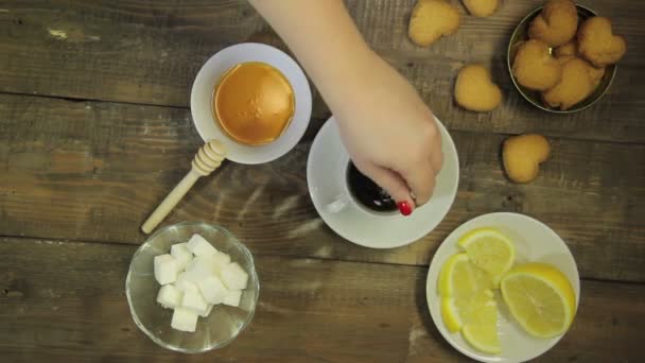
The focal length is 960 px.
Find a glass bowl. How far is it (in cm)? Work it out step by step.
Location: (162, 316)
Endpoints: (135, 253), (242, 330)
Span in pixels = sqrt((242 - 135)^2 + (330 - 253)^2) = 132 px
Physical span ≈ 12.6 cm
Depth = focal length * physical span / span in pixels = 960 * 12.6 / 132 = 91.6 cm
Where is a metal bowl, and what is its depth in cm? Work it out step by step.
Location: (537, 94)
Endpoints: (513, 32), (596, 101)
Span in pixels = sqrt((596 - 513)^2 + (101 - 32)^2) = 108 px
Physical span ≈ 10.5 cm
Depth = focal length * physical span / span in pixels = 960 * 10.5 / 108 = 93.3 cm
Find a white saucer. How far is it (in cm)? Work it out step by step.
Location: (363, 219)
Endpoints: (307, 178), (447, 212)
Span in pixels = sqrt((447 - 307)^2 + (212 - 178)^2) = 144 px
Physical span ≈ 13.6 cm
Depth = focal length * physical span / span in pixels = 960 * 13.6 / 144 = 90.7 cm
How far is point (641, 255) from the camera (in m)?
0.96
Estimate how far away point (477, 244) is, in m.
0.92
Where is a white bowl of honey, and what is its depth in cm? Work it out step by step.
Location: (251, 102)
Endpoints: (203, 66), (299, 138)
Span in pixels = sqrt((299 - 203)^2 + (138 - 66)^2) = 120 px
Physical span ≈ 11.6 cm
Depth = focal length * physical span / span in pixels = 960 * 11.6 / 120 = 92.8 cm
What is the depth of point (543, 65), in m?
0.91
